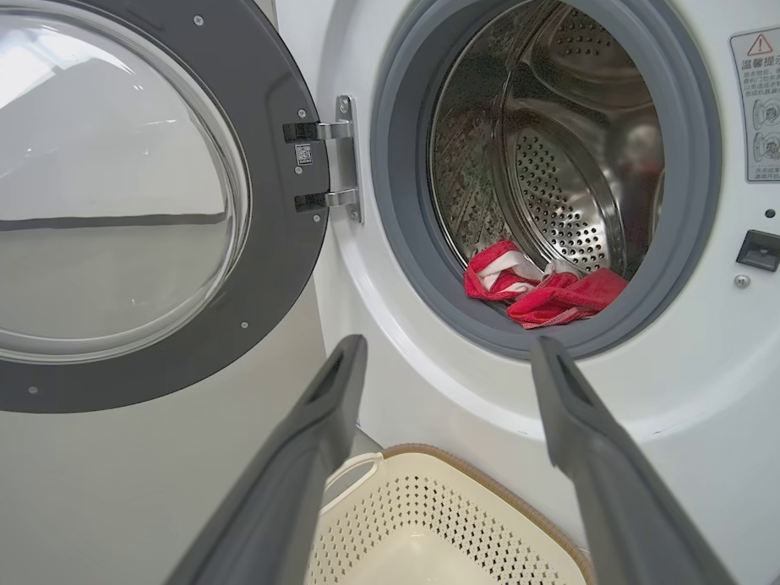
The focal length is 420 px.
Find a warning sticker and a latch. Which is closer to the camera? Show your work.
Warning sticker: pixel (760, 46), depth: about 21.8 cm
Latch: pixel (310, 131), depth: about 45.2 cm
Depths: 21.8 < 45.2
Answer: warning sticker
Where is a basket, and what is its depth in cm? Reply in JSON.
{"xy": [426, 524], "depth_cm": 58.6}
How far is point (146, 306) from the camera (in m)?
0.435
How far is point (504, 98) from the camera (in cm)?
71.4
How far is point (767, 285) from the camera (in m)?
0.256
